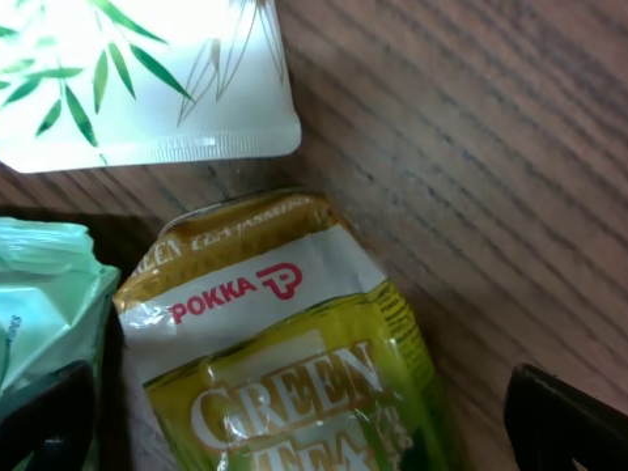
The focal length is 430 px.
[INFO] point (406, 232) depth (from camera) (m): 0.120
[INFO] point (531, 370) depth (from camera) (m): 0.090
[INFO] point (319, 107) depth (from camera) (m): 0.115
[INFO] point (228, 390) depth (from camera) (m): 0.092
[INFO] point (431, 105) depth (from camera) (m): 0.115
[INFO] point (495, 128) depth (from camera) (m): 0.117
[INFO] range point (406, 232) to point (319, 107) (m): 0.042
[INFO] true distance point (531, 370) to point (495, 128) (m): 0.064
